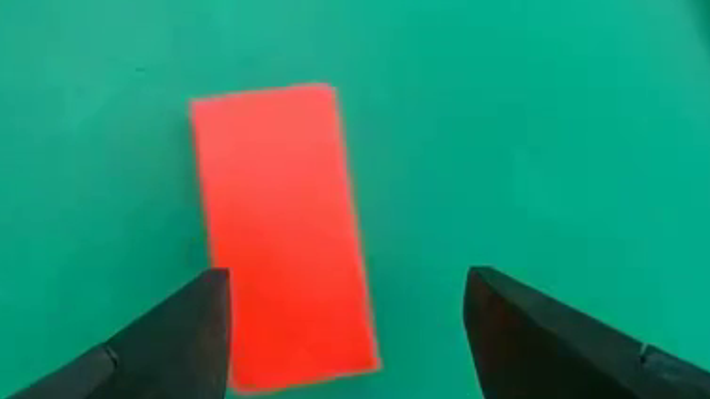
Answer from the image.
Is the red bar located at (283, 236) set back farther from the camera than pixel (413, 0)? Yes or no? Answer: No
What's the depth of pixel (16, 32) in this frame? Answer: Around 12.0 cm
How far into the scene is pixel (424, 64), counting from the camera? Answer: Around 14.1 cm
In this picture, how far from the camera is pixel (268, 15)? Answer: Around 13.1 cm
Tell me how far into the scene pixel (253, 140) sits, measured from the camera. Answer: Around 11.8 cm
